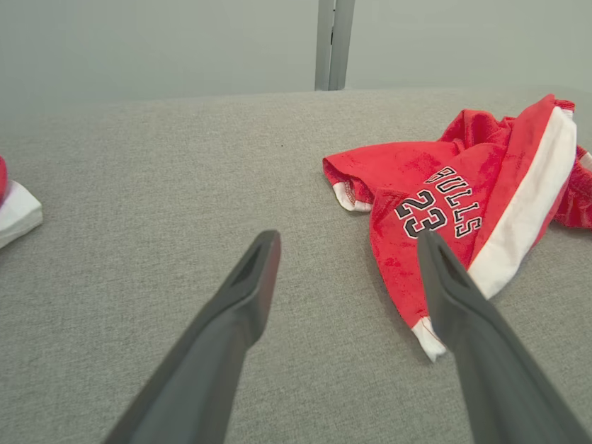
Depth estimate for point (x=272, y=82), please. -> About 0.75m.
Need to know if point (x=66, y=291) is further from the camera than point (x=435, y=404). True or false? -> True.
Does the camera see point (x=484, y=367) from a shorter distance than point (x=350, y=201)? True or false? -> True.
